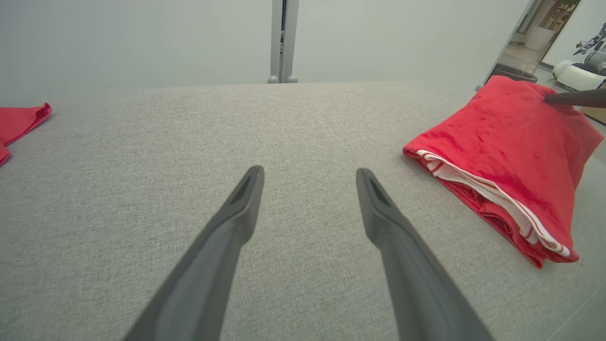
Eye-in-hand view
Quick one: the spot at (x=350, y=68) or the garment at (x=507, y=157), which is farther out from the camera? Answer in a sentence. In this photo, of the garment at (x=507, y=157) and the spot at (x=350, y=68), the more distant one is the spot at (x=350, y=68).
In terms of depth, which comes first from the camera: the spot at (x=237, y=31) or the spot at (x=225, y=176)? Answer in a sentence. Between the spot at (x=237, y=31) and the spot at (x=225, y=176), the lens is nearest to the spot at (x=225, y=176).
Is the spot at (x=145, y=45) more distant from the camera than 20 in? Yes.
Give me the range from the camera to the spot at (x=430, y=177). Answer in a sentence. The depth of the spot at (x=430, y=177) is 10.5 in.
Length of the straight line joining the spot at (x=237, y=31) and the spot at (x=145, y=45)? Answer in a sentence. The distance from the spot at (x=237, y=31) to the spot at (x=145, y=45) is 10.0 in.
